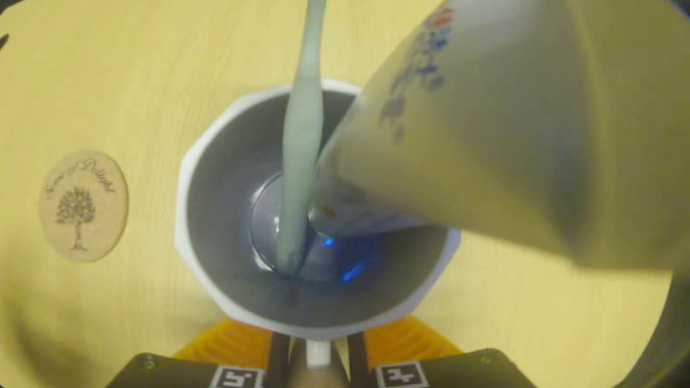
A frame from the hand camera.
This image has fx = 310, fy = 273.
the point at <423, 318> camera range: 0.181 m
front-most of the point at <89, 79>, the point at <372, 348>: the point at <372, 348>
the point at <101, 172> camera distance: 0.166 m
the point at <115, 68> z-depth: 0.185 m
